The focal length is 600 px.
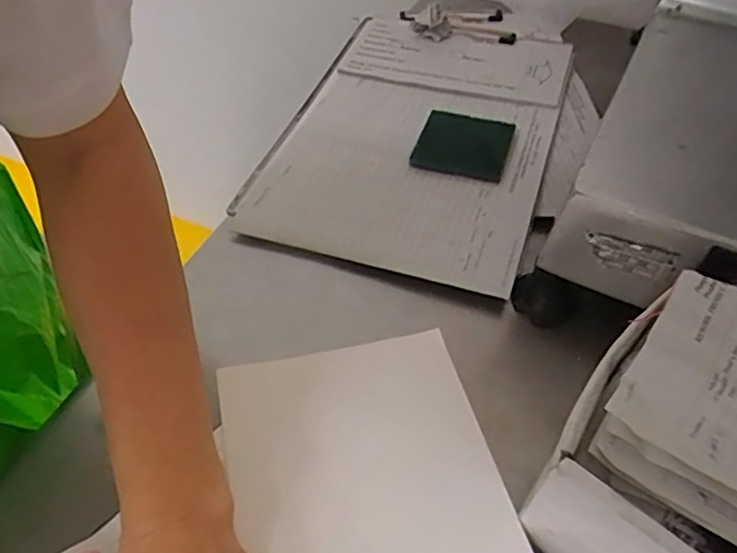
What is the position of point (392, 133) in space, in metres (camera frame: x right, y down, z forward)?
(0.021, -0.124, 0.524)

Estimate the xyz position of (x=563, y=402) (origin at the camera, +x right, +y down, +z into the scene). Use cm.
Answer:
(12.1, 7.8, 37.4)

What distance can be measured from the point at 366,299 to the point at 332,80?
0.266m

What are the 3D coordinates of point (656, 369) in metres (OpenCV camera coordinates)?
(0.126, 0.041, 0.266)

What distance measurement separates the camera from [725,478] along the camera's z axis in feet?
0.792

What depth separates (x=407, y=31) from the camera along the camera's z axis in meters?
0.642

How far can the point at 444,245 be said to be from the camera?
0.435m

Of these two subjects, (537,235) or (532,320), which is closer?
(532,320)

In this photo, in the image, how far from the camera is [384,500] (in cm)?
31.6

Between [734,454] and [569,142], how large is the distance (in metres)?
0.343

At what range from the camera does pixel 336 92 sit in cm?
57.7

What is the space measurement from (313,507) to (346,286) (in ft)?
0.531

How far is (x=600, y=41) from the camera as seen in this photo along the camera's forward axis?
2.348 ft

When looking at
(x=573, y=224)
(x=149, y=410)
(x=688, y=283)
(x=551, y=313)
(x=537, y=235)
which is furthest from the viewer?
(x=537, y=235)

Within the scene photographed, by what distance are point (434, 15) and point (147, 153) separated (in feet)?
1.310

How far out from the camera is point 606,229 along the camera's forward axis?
13.35 inches

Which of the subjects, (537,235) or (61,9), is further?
(537,235)

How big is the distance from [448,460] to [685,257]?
169mm

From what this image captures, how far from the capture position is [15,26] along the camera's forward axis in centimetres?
22.9

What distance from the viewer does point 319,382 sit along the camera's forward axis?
361 millimetres

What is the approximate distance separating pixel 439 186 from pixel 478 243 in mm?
66

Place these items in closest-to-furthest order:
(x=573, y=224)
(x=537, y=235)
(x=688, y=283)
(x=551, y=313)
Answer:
(x=688, y=283) < (x=573, y=224) < (x=551, y=313) < (x=537, y=235)

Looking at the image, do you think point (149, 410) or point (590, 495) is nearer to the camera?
point (590, 495)
